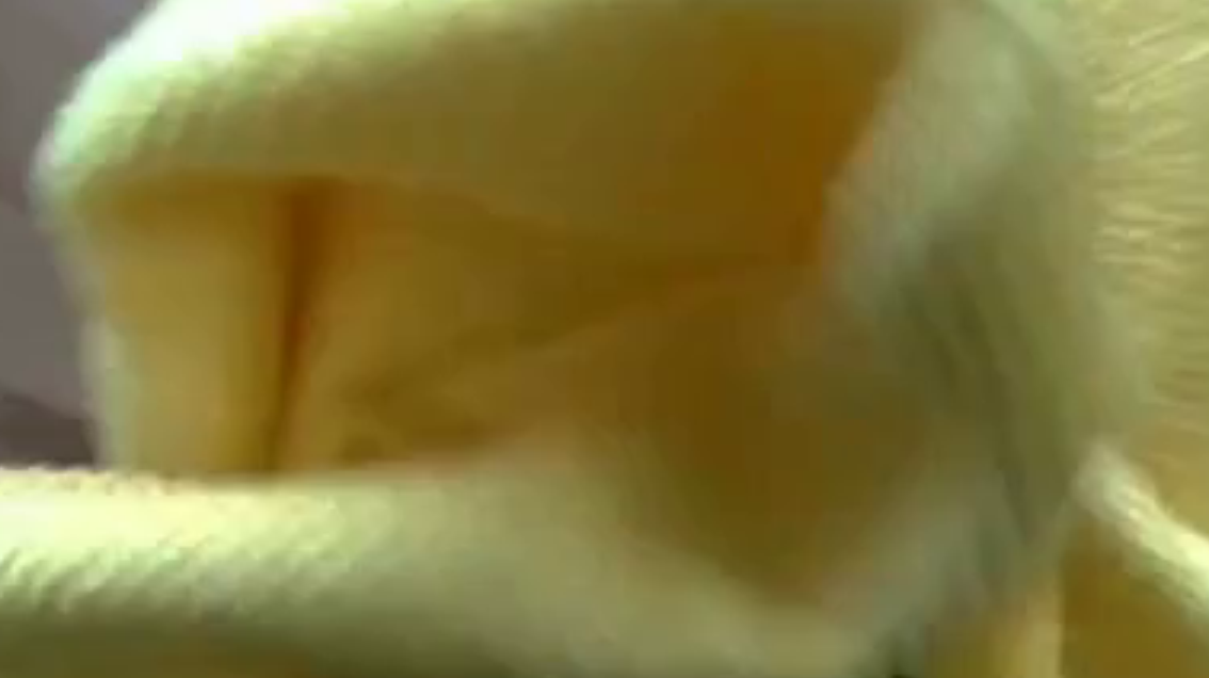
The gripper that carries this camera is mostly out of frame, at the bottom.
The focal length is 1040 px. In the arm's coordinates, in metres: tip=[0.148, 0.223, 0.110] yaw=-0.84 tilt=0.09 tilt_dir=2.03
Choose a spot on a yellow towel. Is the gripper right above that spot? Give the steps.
Yellow towel: pixel (791, 302)
Going straight down, the gripper lands at: (688, 661)
Error right in the image ~ 0.007 m
Error up in the image ~ 0.039 m
Image right, in the arm's axes = (cos(yaw), sin(yaw)) = (cos(-0.84), sin(-0.84)) = (0.667, -0.745)
Image up, in the arm's axes = (-sin(yaw), cos(yaw)) = (0.745, 0.667)
Move = error right * image right + error up * image up = 0.007 * (0.667, -0.745) + 0.039 * (0.745, 0.667) = (0.034, 0.021) m
New position = tip + move = (0.148, 0.223) + (0.034, 0.021) = (0.182, 0.244) m
Distance to move = sqrt(0.034**2 + 0.021**2) = 0.040 m
Lined up (within 0.02 m)? 0.040 >= 0.02, so no
